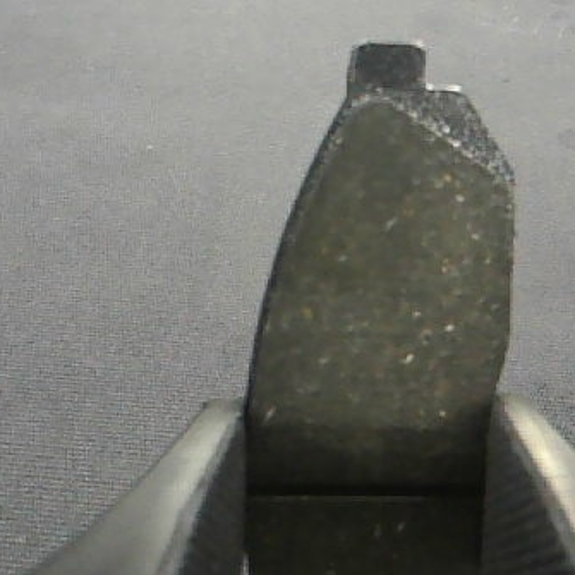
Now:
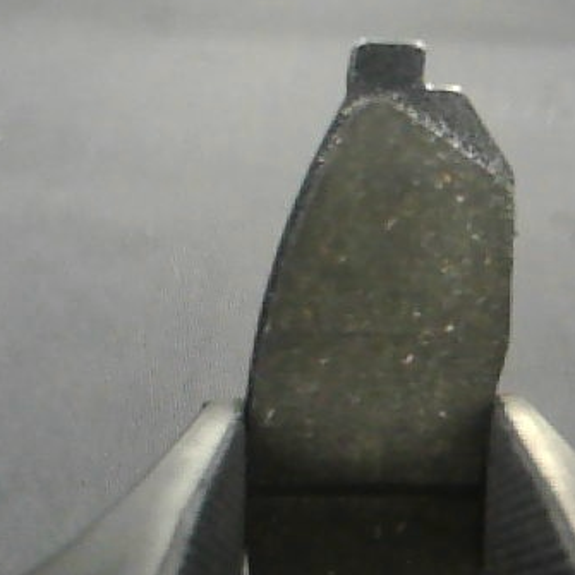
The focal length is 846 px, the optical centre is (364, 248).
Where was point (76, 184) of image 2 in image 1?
[74, 98]
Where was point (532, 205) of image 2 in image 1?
[540, 122]
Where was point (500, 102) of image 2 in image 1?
[508, 17]
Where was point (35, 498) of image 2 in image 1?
[39, 407]
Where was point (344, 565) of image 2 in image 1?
moved
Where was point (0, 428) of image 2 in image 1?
[3, 339]
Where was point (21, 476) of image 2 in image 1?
[25, 386]
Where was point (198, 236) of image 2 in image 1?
[199, 151]
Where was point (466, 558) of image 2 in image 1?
moved
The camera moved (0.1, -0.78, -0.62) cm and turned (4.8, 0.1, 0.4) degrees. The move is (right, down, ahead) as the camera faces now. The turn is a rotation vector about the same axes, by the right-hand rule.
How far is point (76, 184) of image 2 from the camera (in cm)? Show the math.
Same point in image 1: (74, 98)
Lens distortion: small
Corrected for the turn = (74, 98) rotated by (-4.8, -0.1, -0.4) degrees = (75, 172)
Disparity in y = 172 - 184 = -12 px
Pixels from centre = 172 - 248 = -76 px
Depth = (focal length · move down - pixels from centre · move ahead) / disparity = (846 · (-0.78) - (-76) · (-0.62)) / (-12) = (-659.88 - 47.12) / (-12) = -707 / (-12) = 58.9 cm
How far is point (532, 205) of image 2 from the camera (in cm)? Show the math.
Same point in image 1: (540, 122)
Lens distortion: small
Corrected for the turn = (540, 122) rotated by (-4.8, -0.1, -0.4) degrees = (536, 193)
Disparity in y = 193 - 205 = -12 px
Pixels from centre = 193 - 248 = -55 px
Depth = (focal length · move down - pixels from centre · move ahead) / disparity = (846 · (-0.78) - (-55) · (-0.62)) / (-12) = (-659.88 - 34.1) / (-12) = -693.98 / (-12) = 57.8 cm
